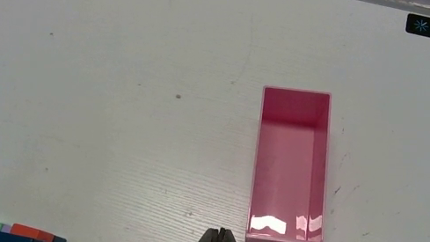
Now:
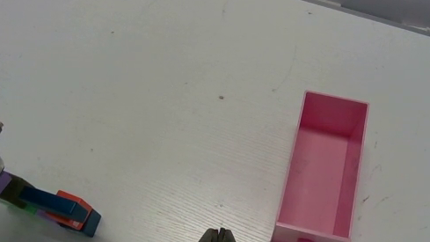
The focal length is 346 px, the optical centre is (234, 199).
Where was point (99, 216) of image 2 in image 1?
[64, 241]
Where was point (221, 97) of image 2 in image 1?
[178, 96]
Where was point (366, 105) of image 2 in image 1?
[328, 95]
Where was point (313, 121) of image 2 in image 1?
[276, 114]
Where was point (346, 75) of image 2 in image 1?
[307, 58]
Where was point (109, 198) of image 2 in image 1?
[72, 220]
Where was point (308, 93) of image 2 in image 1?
[267, 88]
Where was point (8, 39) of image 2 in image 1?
out of view
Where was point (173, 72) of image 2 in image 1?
[124, 73]
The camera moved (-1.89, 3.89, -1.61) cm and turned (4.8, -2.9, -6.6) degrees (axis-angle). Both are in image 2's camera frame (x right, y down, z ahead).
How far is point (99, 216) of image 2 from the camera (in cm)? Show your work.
In image 1: (64, 241)
Lens distortion: small
With the camera's turn undone = (64, 241) rotated by (-4.8, 2.9, 6.6) degrees = (78, 251)
Shift in y = 251 - 216 = 35 px
Pixels from centre = 251 - 199 = 52 px
Depth = (focal length · move down - pixels from centre · move ahead) / shift = (346 · 3.89 - 52 · (-1.61)) / 35 = (1345.94 - (-83.72)) / 35 = 1429.66 / 35 = 40.8 cm
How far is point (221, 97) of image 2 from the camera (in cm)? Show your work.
In image 1: (178, 96)
Lens distortion: small
With the camera's turn undone = (178, 96) rotated by (-4.8, 2.9, 6.6) degrees = (207, 123)
Shift in y = 123 - 97 = 26 px
Pixels from centre = 123 - 199 = -76 px
Depth = (focal length · move down - pixels from centre · move ahead) / shift = (346 · 3.89 - (-76) · (-1.61)) / 26 = (1345.94 - 122.36) / 26 = 1223.58 / 26 = 47.1 cm
